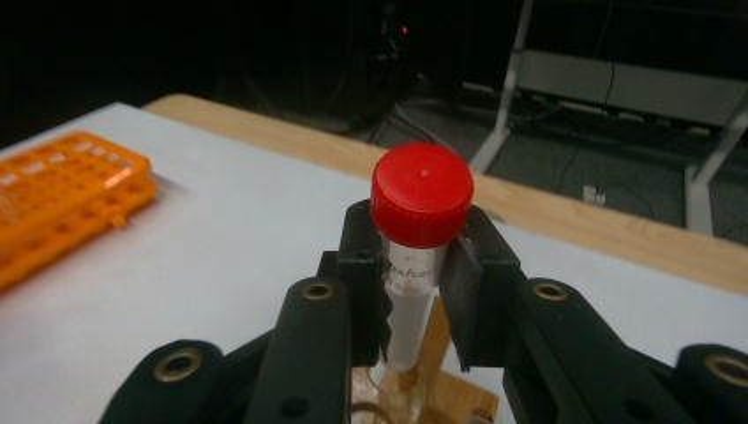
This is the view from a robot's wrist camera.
The red cap at pixel 422,181: how wide, in cm? -> 1.7
Tell me which of the red cap at pixel 422,181 and the orange rack at pixel 76,182 is more distant from the lens. -> orange rack
